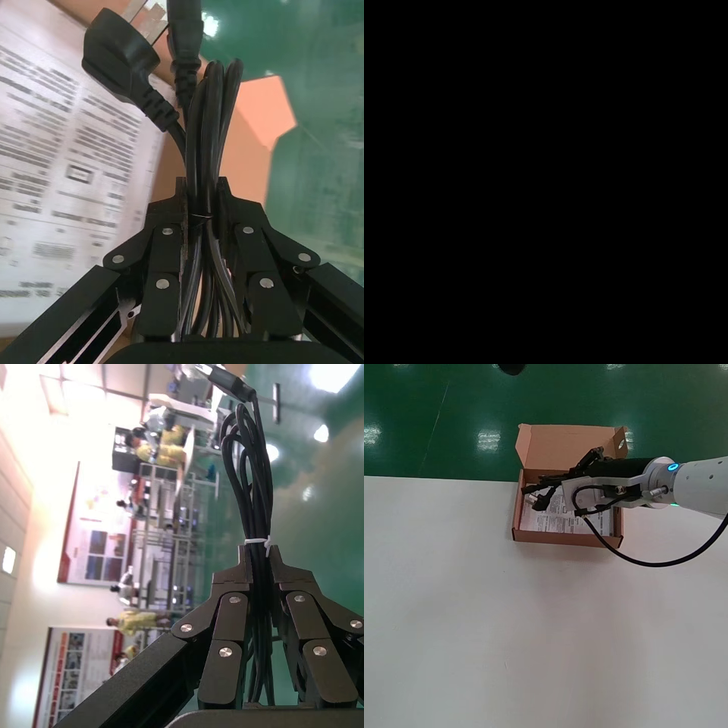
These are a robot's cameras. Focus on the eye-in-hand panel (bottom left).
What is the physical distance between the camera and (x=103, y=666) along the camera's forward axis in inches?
230.31

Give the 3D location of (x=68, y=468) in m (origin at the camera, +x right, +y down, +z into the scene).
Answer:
(-2.359, -1.642, 7.459)

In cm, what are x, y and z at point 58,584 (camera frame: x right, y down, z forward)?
(-242.2, 78.8, 708.6)

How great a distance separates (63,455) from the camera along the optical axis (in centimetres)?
750.3

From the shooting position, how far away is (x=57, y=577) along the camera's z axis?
7.102 meters

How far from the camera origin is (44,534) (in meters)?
7.263

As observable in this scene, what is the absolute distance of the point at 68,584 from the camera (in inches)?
278.82

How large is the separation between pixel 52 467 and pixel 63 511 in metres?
0.987

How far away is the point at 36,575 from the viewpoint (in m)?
7.136

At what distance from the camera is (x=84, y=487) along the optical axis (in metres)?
7.401

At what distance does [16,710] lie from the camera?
673.5 centimetres

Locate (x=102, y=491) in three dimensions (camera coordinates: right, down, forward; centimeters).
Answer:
(-163.1, -114.6, 736.1)

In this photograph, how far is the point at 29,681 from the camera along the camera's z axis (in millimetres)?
6800

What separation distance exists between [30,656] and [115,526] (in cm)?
300.3
